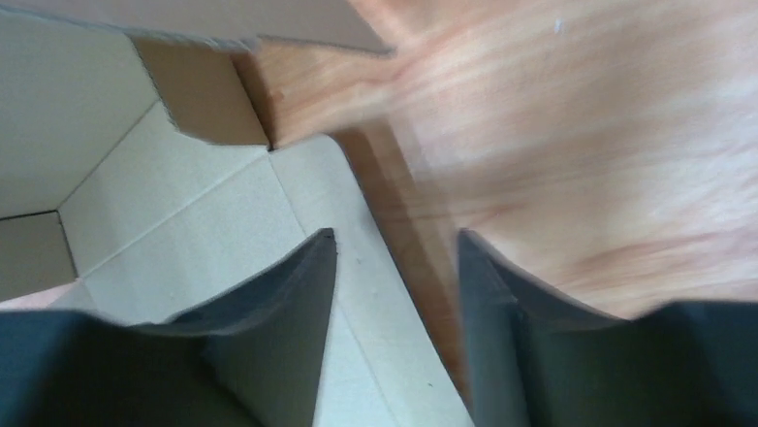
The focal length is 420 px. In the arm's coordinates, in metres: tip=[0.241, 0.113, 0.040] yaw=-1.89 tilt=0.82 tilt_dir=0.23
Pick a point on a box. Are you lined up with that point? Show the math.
Box: pixel (143, 213)
Spot straight below the gripper: (414, 223)
Error right in the picture ≈ -0.200 m
Error up in the picture ≈ -0.020 m, ignoring height (the point only appears above the landing spot because of the viewpoint)
Picture right, in the arm's axes = (cos(yaw), sin(yaw)) = (cos(-1.89), sin(-1.89)) = (-0.314, -0.949)
Picture up, in the arm's axes = (-sin(yaw), cos(yaw)) = (0.949, -0.314)
Move = error right × picture right + error up × picture up = -0.200 × (-0.314, -0.949) + (-0.020) × (0.949, -0.314) = (0.044, 0.196) m
Target = tip + move = (0.241, 0.113) + (0.044, 0.196) = (0.285, 0.309) m
Distance to move = √(0.044² + 0.196²) = 0.201 m
Lined up (within 0.02 m)? 0.201 ≥ 0.02, so no
